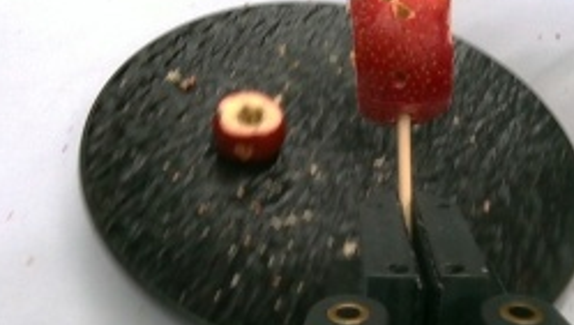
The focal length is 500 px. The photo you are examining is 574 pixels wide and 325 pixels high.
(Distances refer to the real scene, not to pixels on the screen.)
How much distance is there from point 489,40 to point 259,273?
23.7cm

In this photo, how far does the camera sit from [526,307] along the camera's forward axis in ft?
0.199

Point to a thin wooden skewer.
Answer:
[402, 164]

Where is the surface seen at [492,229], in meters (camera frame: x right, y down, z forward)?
(0.083, 0.027, 0.193)

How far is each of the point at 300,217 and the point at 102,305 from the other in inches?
3.01

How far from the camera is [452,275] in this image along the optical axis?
66mm

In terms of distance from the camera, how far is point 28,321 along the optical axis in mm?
172

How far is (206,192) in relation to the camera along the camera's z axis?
19.9 centimetres

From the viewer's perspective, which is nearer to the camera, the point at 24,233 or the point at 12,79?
the point at 24,233

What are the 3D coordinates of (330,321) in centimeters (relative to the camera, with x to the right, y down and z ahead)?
(0.6, 2.1, 6.4)

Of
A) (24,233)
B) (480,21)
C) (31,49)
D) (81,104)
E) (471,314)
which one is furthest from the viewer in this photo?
(480,21)

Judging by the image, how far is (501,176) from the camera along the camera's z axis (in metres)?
0.214

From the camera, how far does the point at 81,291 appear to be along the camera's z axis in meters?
0.181

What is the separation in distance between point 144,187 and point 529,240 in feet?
0.489

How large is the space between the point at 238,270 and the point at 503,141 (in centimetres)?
14.0

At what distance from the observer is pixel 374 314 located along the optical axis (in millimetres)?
64

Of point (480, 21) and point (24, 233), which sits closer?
point (24, 233)

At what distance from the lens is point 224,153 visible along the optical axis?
21.0cm
